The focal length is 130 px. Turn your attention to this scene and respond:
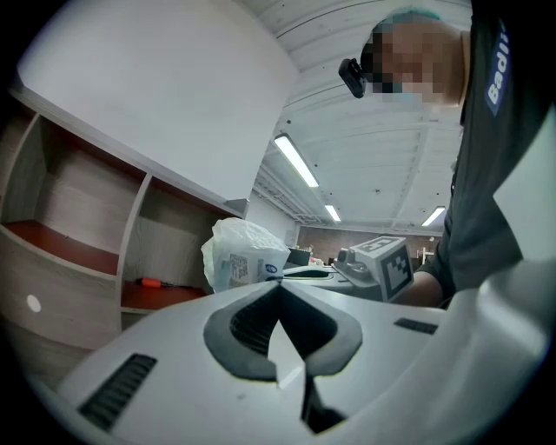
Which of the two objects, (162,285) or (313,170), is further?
(313,170)

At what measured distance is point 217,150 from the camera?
1.334ft

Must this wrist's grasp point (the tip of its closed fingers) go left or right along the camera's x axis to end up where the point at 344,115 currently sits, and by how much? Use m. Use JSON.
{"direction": "right", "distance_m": 0.843}

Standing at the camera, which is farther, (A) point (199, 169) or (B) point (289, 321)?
(A) point (199, 169)

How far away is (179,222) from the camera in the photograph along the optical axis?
33.2cm

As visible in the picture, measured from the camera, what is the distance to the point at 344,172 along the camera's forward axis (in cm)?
240.8

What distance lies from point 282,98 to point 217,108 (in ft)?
1.874

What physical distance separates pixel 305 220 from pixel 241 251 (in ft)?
16.097

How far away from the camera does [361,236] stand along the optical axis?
4.428 metres

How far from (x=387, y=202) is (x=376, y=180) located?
1.072m

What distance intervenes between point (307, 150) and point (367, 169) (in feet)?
3.925

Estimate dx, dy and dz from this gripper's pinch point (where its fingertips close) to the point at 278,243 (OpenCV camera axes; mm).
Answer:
(-8, -26, 42)

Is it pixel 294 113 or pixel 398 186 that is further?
pixel 398 186

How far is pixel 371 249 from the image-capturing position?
15.0 cm

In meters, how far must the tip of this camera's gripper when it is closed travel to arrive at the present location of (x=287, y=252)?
0.039

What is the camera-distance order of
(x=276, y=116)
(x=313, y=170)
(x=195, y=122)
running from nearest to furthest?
(x=195, y=122)
(x=276, y=116)
(x=313, y=170)

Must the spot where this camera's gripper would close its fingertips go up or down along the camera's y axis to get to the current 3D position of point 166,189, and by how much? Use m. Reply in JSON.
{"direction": "up", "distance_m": 0.129}

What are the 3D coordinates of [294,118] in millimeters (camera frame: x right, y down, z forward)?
(227, -1445, 1581)

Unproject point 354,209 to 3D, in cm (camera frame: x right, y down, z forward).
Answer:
(239.8, -36.0, 379.9)

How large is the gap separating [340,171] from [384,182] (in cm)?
100.8

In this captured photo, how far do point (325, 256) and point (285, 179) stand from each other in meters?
3.323

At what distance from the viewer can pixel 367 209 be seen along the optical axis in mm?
3586

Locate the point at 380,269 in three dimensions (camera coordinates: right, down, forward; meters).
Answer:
(0.114, 0.055, 0.119)

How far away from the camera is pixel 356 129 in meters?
1.435

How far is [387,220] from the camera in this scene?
3636 millimetres

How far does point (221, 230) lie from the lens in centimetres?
15.2

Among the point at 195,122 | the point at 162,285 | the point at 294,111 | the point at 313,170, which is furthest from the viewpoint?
the point at 313,170
